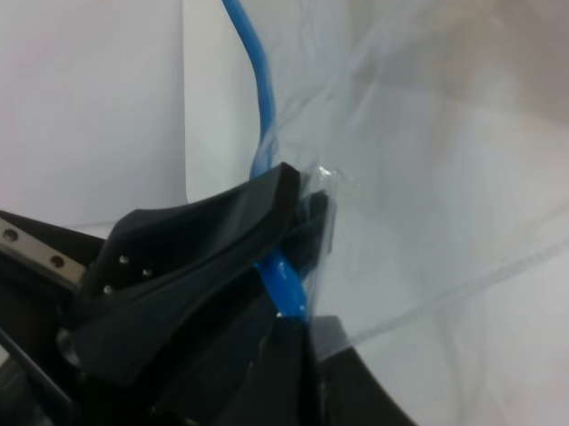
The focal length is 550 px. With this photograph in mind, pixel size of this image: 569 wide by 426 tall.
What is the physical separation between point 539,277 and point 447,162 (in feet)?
0.228

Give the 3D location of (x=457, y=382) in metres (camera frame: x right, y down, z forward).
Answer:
(0.093, 0.091, 0.298)

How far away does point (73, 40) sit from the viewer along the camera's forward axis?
0.685m

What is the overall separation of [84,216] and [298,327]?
843 millimetres

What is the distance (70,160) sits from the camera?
80.2 centimetres

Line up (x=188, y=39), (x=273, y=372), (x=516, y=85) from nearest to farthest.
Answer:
(x=273, y=372) < (x=516, y=85) < (x=188, y=39)

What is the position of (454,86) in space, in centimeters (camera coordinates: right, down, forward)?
(8.2, -6.1, 26.8)

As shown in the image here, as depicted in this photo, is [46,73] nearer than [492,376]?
No

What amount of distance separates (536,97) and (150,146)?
0.667 metres

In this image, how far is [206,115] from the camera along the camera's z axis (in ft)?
2.055

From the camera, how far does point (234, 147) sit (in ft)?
1.851

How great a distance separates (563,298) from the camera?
240 millimetres

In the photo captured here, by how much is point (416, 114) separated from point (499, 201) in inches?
2.62

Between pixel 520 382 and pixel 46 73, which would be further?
pixel 46 73

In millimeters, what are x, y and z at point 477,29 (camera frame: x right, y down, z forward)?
(90, -86, 260)

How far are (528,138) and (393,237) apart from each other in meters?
0.095

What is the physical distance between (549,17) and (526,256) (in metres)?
0.100

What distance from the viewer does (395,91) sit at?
0.990 ft

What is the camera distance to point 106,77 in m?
0.730

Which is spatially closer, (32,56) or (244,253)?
(244,253)

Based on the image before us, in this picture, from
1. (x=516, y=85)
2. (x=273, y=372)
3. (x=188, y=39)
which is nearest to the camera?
(x=273, y=372)

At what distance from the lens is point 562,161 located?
23.1 centimetres

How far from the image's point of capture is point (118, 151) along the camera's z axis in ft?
2.686
